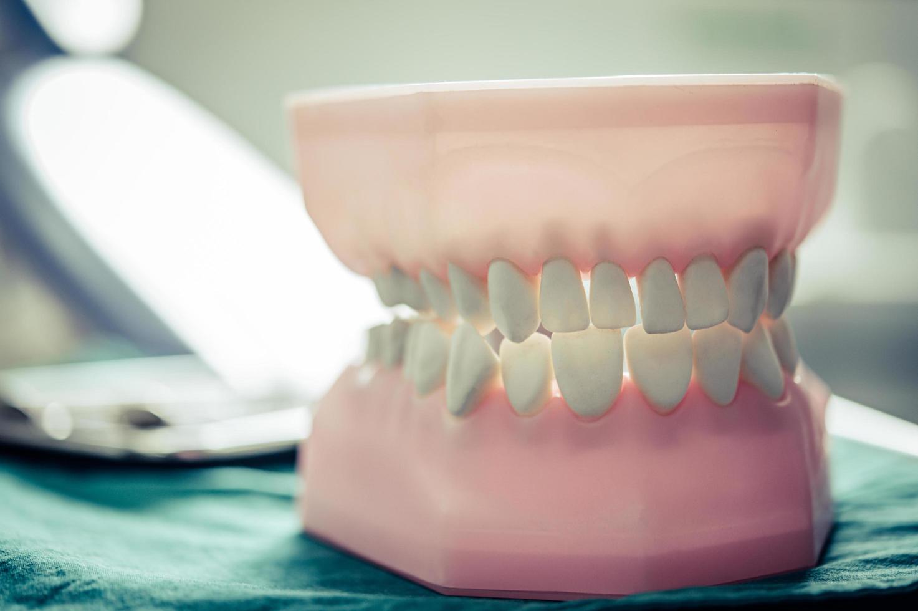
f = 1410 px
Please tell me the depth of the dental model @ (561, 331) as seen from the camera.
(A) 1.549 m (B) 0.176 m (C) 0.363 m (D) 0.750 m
B
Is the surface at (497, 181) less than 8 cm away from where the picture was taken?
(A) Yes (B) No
B
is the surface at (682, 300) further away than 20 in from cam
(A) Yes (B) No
B
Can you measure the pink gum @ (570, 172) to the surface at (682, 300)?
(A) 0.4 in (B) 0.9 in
B
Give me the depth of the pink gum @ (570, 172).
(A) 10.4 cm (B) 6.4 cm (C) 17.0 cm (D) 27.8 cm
C
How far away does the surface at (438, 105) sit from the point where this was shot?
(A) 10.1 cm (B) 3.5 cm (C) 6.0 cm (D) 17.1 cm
D
